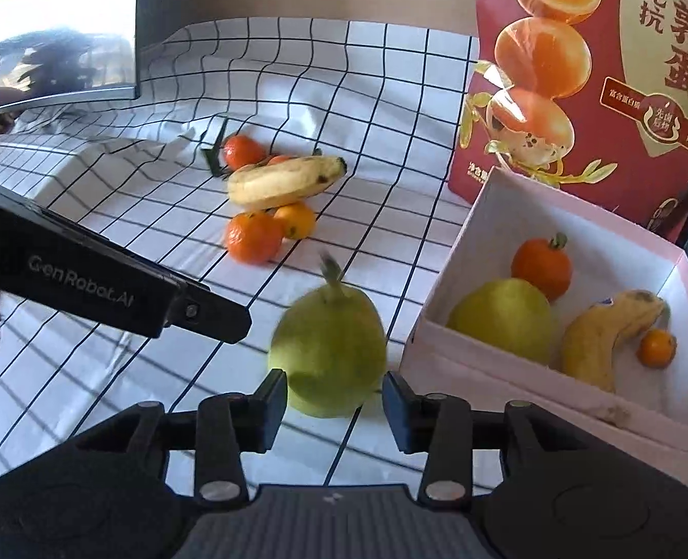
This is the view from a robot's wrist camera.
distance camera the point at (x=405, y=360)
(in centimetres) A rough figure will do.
18cm.
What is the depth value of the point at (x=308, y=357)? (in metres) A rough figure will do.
0.13m.
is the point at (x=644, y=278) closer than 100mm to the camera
No.
